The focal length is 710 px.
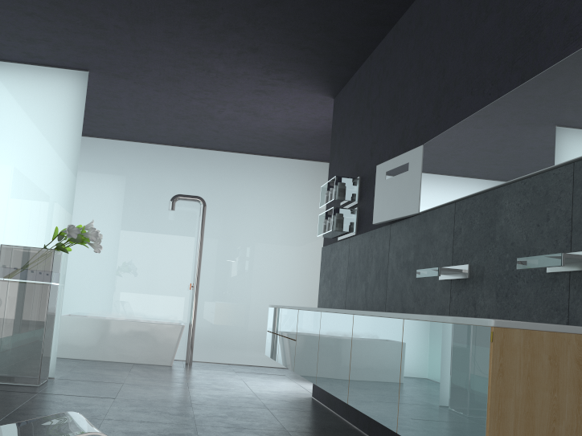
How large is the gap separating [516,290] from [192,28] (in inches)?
181

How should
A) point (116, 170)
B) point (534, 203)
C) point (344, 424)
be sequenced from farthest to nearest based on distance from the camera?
point (116, 170), point (344, 424), point (534, 203)

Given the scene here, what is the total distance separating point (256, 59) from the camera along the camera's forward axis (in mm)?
7952

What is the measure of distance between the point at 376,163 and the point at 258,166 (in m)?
6.15

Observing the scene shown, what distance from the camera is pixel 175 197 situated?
38.8ft

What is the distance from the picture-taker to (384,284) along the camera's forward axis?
6.21 m

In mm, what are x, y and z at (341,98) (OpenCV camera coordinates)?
(613, -1471, 8826)

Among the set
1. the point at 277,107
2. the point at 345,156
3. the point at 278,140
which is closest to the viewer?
the point at 345,156

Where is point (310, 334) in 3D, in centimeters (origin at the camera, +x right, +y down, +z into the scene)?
(15, 90, 551)

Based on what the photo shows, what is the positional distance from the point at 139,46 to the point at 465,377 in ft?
20.2

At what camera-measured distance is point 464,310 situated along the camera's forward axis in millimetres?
4512

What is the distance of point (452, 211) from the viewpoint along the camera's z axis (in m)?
4.87

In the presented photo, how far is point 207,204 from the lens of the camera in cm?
1268

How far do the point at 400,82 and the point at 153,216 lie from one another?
7.06 meters

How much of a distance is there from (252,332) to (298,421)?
580cm

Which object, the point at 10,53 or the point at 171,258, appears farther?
the point at 171,258

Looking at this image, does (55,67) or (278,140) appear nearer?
(55,67)

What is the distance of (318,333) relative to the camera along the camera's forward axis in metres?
5.23

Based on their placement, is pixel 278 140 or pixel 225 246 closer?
pixel 278 140

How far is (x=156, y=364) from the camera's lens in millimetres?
11076

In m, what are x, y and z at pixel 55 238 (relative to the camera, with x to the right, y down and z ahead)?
(-2.56, 0.22, 7.63)

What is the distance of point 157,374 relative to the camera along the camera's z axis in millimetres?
9747

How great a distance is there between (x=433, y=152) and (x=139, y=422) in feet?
10.7
